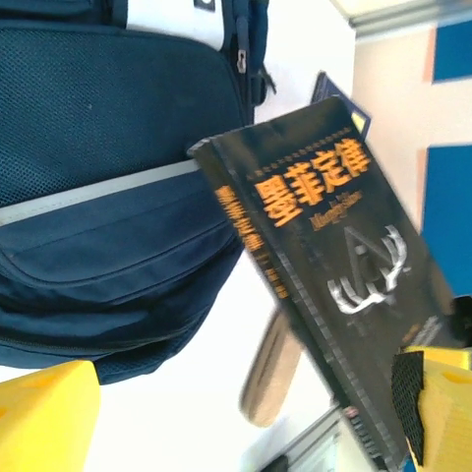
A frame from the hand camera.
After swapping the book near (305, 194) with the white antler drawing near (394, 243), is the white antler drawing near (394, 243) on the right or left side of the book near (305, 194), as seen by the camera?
Left.
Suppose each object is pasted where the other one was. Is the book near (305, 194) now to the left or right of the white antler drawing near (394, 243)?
Right.
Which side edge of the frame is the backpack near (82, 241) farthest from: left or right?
Right.
